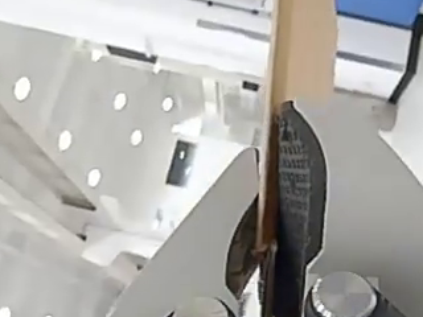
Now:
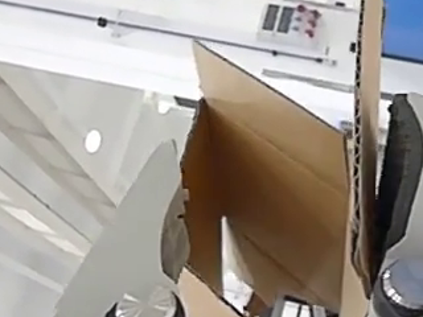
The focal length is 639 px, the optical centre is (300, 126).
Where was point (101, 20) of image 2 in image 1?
out of view
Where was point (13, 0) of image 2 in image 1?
out of view
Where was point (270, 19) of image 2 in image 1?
out of view
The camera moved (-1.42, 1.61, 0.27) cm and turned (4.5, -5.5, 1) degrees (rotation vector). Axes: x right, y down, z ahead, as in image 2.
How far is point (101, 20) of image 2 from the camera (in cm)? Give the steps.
Match in image 1: out of view, so can't triangulate
Estimated depth ~ 351.4 cm
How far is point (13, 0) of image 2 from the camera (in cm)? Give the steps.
Match in image 1: out of view, so can't triangulate
Estimated depth ~ 338.3 cm
